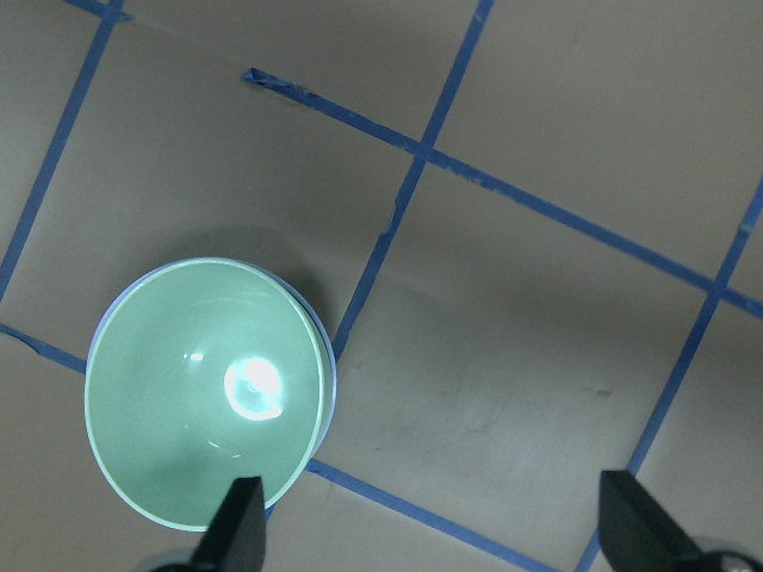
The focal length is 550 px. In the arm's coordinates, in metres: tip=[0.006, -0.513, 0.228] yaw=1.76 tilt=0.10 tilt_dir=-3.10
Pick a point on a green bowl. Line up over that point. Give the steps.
Green bowl: at (210, 386)
Spot straight below the gripper: (400, 362)
Offset right in the picture ≈ -0.135 m
Offset up in the picture ≈ -0.012 m
Picture right, in the arm's axes = (cos(yaw), sin(yaw)) = (cos(1.76), sin(1.76)) = (-0.188, 0.982)
Picture up, in the arm's axes = (-sin(yaw), cos(yaw)) = (-0.982, -0.188)
Move = offset right × picture right + offset up × picture up = -0.135 × (-0.188, 0.982) + (-0.012) × (-0.982, -0.188) = (0.037, -0.130) m
New position = tip + move = (0.006, -0.513) + (0.037, -0.130) = (0.043, -0.643) m
Length of the move = √(0.037² + (-0.130)²) = 0.135 m
Lined up before moving (within 0.02 m)? 0.135 ≥ 0.02, so no
